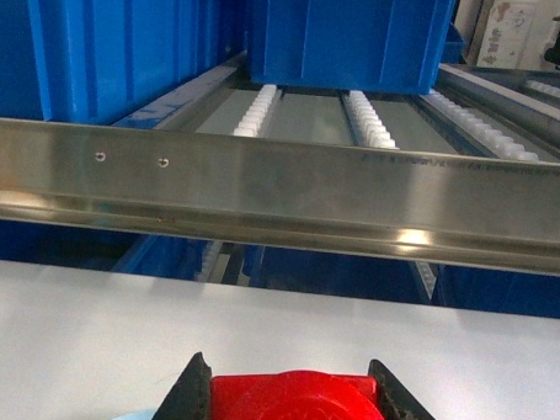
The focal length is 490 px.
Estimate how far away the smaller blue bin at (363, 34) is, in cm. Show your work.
True size ~ 33.1 cm
Opposite edges: (249, 29), (444, 39)
Size in the image = sqrt((444 - 249)**2 + (39 - 29)**2) = 195 px
Depth = focal length * true size / size in the image = 490 * 33.1 / 195 = 83.2 cm
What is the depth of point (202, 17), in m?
0.807
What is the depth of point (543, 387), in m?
0.445
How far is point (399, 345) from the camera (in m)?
0.481
